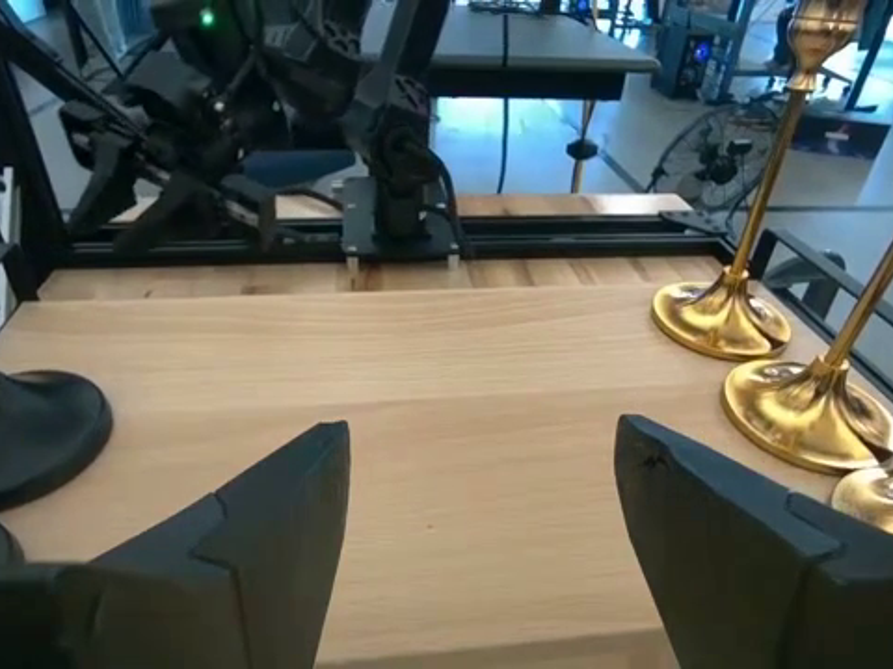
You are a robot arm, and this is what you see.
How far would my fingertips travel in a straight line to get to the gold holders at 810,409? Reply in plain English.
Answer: Around 7.7 in to the gold holders at 810,409.
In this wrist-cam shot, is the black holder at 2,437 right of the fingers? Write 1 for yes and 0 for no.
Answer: 0
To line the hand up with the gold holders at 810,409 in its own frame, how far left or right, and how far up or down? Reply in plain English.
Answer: You'd move 5.6 in right and 2.2 in down.
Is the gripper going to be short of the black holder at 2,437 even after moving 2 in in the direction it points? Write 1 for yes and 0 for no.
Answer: 1
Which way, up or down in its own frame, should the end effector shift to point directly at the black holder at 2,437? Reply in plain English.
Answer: You'd move down.
